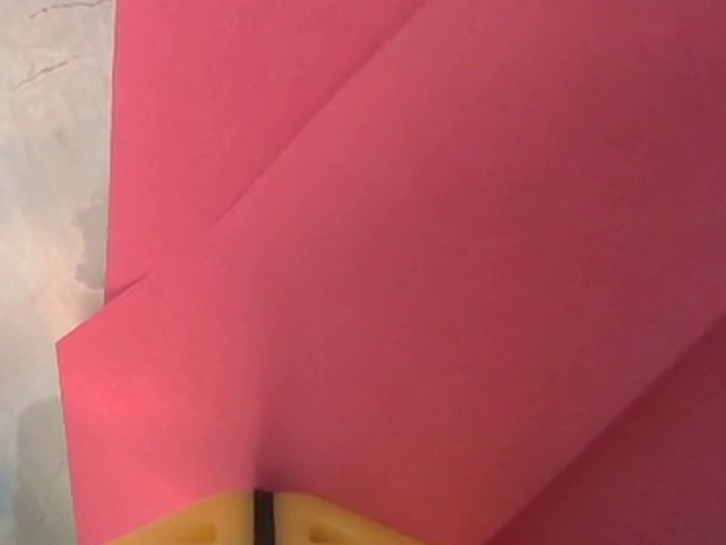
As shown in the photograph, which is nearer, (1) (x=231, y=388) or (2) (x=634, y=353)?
(2) (x=634, y=353)

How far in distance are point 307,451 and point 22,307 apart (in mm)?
52

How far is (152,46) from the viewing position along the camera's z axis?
8.0 centimetres

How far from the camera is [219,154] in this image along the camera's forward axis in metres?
0.079

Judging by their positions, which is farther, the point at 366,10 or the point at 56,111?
the point at 56,111

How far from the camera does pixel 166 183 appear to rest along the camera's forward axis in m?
0.085

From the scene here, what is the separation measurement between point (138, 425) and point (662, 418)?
0.209 feet

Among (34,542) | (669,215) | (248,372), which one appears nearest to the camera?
(669,215)

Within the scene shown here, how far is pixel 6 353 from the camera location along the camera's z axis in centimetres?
11.6

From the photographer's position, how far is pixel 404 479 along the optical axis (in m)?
0.080

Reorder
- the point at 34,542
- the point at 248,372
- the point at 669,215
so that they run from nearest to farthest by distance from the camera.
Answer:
the point at 669,215 < the point at 248,372 < the point at 34,542

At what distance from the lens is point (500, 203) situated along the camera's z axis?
2.57 inches

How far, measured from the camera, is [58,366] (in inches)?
4.20

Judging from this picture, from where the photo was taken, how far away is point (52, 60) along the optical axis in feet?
0.290

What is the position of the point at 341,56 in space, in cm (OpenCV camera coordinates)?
(-0.2, -1.9, 6.9)

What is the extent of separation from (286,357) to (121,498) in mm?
44

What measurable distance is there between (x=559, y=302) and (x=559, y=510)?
0.021 meters

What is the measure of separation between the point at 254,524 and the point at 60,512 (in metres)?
0.059

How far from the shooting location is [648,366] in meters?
0.064

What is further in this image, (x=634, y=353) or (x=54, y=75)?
(x=54, y=75)

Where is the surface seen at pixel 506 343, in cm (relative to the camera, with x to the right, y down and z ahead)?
(1.2, 0.6, 6.9)

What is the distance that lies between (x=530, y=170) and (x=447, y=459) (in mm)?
30

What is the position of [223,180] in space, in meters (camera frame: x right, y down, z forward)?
(-0.015, -0.010, 0.080)
